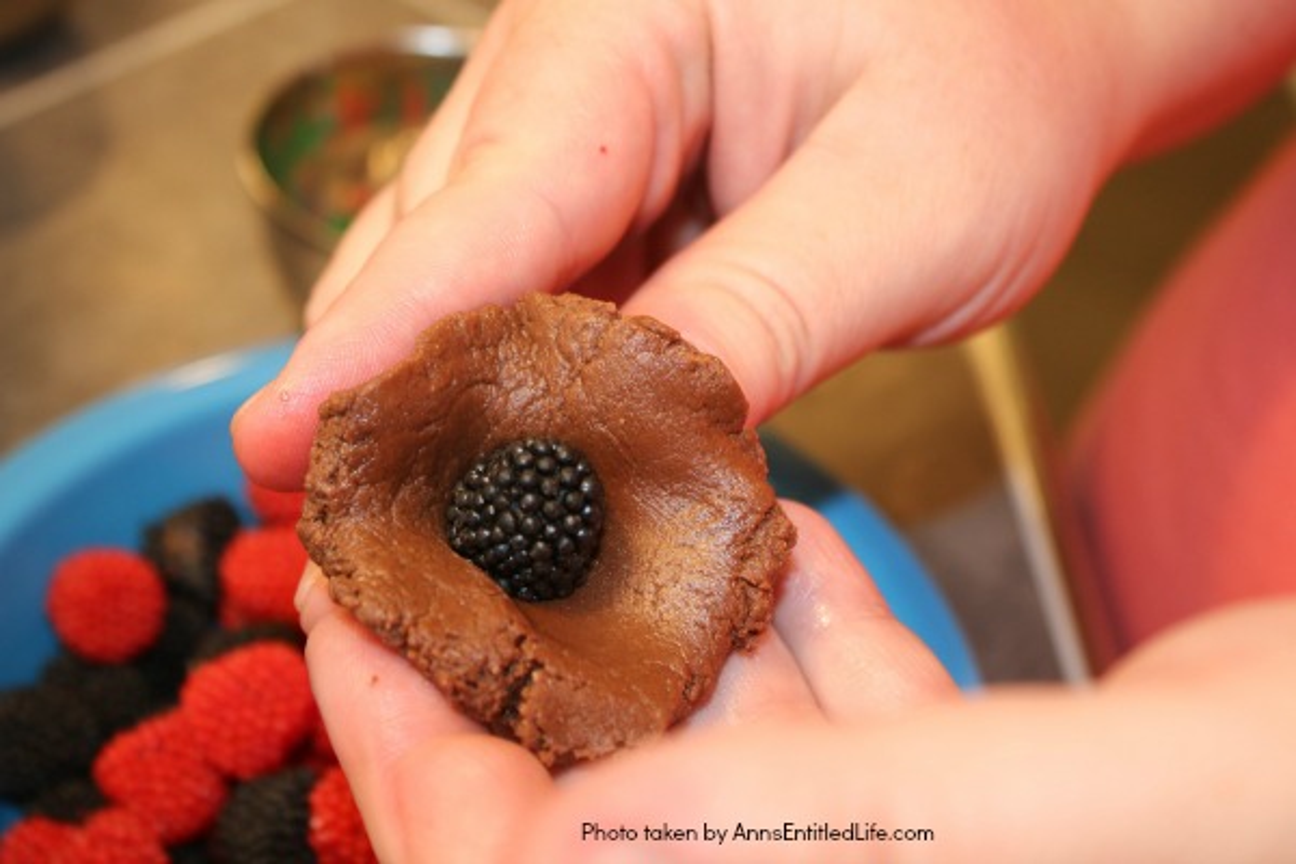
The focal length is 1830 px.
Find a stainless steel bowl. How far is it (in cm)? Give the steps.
Pixel: (344, 135)
Endpoints: (271, 219), (439, 27)
Apparent size = √((439 − 271)² + (219 − 27)²) = 255 px
Actual size ≈ 4.8 cm
Distance from the camera = focal length × actual size ÷ apparent size = 1830 × 4.8 ÷ 255 = 34.4 cm
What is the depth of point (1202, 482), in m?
0.299
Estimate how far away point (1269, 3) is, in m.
0.267
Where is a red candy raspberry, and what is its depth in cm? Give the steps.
Pixel: (249, 709)
Endpoints: (208, 761), (294, 651)
Apparent size = √((294 − 208)² + (761 − 651)²) = 140 px
Actual size ≈ 1.9 cm
Distance from the camera = focal length × actual size ÷ apparent size = 1830 × 1.9 ÷ 140 = 24.8 cm
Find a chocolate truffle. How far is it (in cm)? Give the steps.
Pixel: (646, 519)
Endpoints: (331, 398), (759, 631)
Apparent size = √((759 − 331)² + (631 − 398)²) = 487 px
Actual size ≈ 5.4 cm
Distance from the camera = focal length × actual size ÷ apparent size = 1830 × 5.4 ÷ 487 = 20.3 cm
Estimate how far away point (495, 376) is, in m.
0.209
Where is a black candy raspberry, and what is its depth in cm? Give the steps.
Pixel: (530, 517)
Endpoints: (506, 446), (556, 599)
Apparent size = √((556 − 506)² + (599 − 446)²) = 161 px
Actual size ≈ 1.8 cm
Distance from the camera = focal length × actual size ÷ apparent size = 1830 × 1.8 ÷ 161 = 20.5 cm
